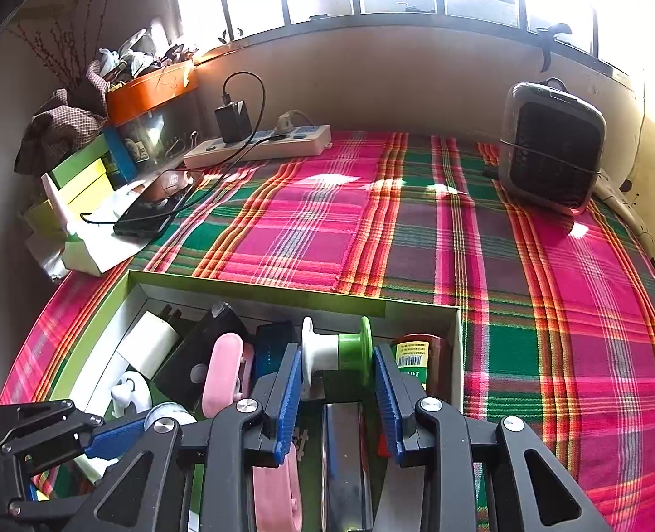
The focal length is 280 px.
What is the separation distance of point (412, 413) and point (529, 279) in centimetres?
16.9

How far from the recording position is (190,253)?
24.7 cm

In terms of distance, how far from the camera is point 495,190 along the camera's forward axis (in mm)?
266

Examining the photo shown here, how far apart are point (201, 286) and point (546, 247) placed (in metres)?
0.284

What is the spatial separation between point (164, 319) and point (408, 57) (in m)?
0.490

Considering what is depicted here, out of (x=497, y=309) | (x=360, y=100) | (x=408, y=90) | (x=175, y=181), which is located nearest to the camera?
(x=497, y=309)

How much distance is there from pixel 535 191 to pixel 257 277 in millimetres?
288

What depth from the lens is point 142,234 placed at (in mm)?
273

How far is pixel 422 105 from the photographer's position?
1.307 ft

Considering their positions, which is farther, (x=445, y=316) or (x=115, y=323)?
(x=115, y=323)

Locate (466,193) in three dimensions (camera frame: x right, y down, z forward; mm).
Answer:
(148, -79, 266)

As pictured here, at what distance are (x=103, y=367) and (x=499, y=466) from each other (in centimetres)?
25.1

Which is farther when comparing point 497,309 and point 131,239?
point 131,239

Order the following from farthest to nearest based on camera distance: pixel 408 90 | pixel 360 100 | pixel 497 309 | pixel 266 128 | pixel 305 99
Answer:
pixel 266 128 → pixel 305 99 → pixel 360 100 → pixel 408 90 → pixel 497 309

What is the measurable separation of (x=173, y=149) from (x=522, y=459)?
69.9 cm

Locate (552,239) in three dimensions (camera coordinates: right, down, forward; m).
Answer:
(0.214, -0.030, 0.202)

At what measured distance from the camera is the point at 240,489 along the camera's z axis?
4.6cm

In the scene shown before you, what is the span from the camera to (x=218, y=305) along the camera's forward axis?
0.516 feet

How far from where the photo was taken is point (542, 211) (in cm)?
23.1

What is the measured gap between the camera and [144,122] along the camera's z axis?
431mm

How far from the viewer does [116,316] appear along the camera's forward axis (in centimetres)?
17.5

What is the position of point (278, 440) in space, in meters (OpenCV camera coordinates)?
(-0.014, 0.049, 0.067)

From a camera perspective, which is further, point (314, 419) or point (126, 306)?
point (126, 306)
